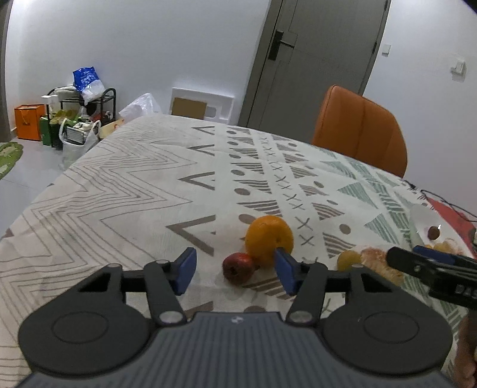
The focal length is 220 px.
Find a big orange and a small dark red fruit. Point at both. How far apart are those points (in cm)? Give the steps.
Big orange: at (269, 232), depth ~ 17.0 cm
Small dark red fruit: at (239, 266), depth ~ 15.9 cm
Gap in the image plane ~ 3.3 cm
Depth gap = 17.0 - 15.9 = 1.1 cm
Distance = sqrt(gap in the image plane**2 + depth gap**2) = sqrt(3.3**2 + 1.1**2) = 3.5 cm
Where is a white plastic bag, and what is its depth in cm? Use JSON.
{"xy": [145, 105], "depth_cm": 130.9}
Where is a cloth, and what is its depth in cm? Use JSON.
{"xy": [167, 185], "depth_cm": 23.7}
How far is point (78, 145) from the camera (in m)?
1.178
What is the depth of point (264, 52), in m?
1.291
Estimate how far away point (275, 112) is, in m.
1.563
